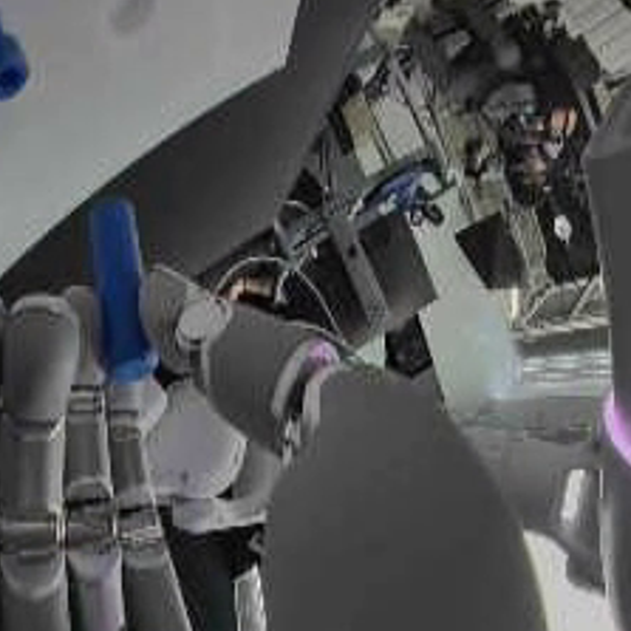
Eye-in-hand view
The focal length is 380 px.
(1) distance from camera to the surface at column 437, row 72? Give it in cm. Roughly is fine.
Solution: It's roughly 201 cm from the lens.
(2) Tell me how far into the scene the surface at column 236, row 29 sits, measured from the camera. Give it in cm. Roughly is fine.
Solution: Estimated at 17 cm.
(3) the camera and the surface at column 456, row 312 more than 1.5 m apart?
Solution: yes
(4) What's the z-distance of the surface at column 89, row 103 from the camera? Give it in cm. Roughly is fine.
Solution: The surface at column 89, row 103 sits about 14 cm away.
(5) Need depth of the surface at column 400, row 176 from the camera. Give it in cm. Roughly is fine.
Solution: 132 cm or so.
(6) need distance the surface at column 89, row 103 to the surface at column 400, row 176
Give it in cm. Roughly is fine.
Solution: Approximately 128 cm.
